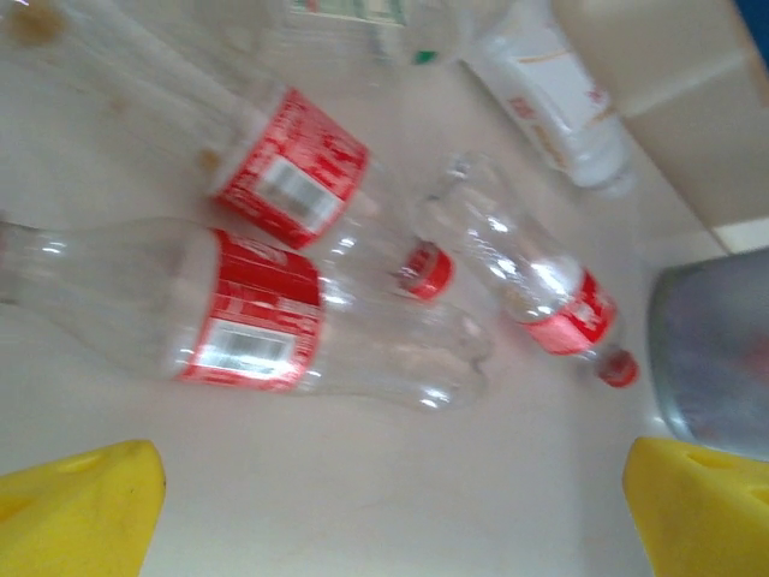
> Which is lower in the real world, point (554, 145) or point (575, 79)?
point (554, 145)
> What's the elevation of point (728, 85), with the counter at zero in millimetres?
approx. 95 mm
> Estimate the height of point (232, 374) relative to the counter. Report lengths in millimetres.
approx. 51 mm
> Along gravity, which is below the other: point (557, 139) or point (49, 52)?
point (49, 52)
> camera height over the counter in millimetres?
approx. 226 mm
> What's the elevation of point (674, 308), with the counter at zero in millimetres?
approx. 25 mm
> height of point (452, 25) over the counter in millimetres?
approx. 44 mm
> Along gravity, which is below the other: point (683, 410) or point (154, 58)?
point (154, 58)
